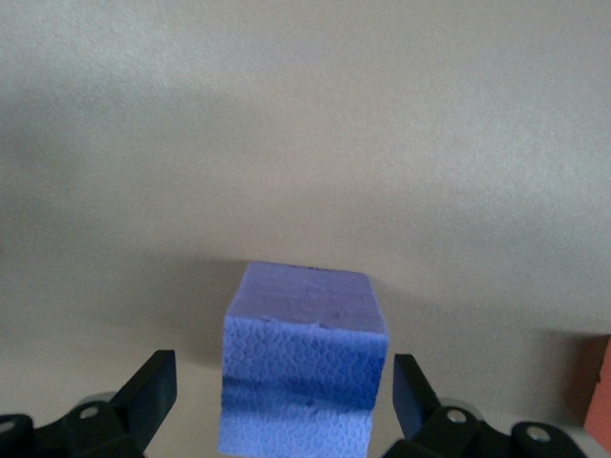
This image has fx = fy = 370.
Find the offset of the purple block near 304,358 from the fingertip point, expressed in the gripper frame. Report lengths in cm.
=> 0.9 to the right, 2.1 up and 3.3 back
